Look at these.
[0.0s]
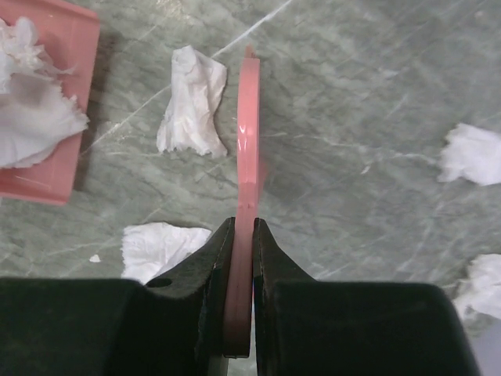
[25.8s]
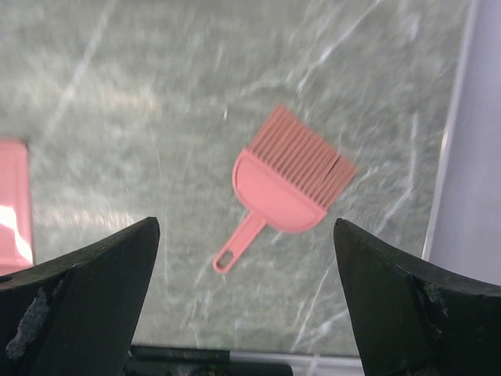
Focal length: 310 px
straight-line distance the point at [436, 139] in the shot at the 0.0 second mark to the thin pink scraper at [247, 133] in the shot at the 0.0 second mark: 22cm
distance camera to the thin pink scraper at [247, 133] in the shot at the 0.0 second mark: 15cm
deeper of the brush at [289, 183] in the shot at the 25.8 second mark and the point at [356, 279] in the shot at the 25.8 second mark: The brush at [289, 183] in the shot at the 25.8 second mark
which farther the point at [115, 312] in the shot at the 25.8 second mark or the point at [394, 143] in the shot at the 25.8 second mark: The point at [394, 143] in the shot at the 25.8 second mark
